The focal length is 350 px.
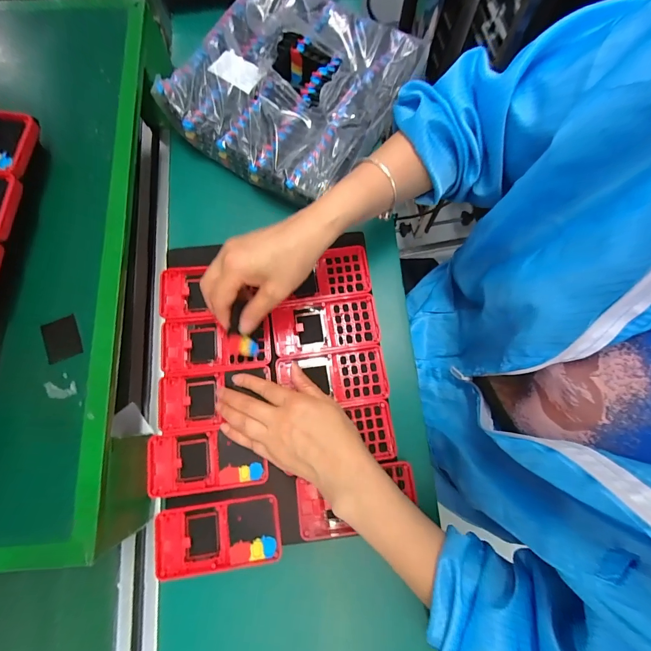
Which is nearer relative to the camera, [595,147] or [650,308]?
[650,308]

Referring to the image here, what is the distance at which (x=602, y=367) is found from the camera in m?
0.232

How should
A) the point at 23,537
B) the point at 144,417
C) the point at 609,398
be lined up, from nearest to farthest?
the point at 609,398, the point at 23,537, the point at 144,417

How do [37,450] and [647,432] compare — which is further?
[37,450]

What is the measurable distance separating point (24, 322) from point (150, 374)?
129 millimetres

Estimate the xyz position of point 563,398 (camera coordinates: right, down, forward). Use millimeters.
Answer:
(172, 52, 250)

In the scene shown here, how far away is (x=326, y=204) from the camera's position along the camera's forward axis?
33.0 cm

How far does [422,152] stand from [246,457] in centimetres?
36.1

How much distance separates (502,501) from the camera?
0.279m

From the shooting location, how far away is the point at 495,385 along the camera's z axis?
1.121 ft

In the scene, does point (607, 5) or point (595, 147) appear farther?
point (607, 5)

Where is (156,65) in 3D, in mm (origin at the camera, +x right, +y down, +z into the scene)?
(-211, -326, 433)

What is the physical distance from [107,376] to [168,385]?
0.273 feet

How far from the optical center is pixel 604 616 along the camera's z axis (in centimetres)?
20.6

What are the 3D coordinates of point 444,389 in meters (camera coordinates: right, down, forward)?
(0.149, 0.080, 0.436)

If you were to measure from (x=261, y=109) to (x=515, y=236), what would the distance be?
0.342m

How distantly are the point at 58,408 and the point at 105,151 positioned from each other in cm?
26.4

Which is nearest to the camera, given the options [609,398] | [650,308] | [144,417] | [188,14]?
[650,308]

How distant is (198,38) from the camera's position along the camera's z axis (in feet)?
1.872

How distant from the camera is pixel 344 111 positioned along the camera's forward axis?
449 millimetres

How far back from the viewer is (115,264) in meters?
0.341

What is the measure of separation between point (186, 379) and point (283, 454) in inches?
5.72

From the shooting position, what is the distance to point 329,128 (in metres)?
0.444
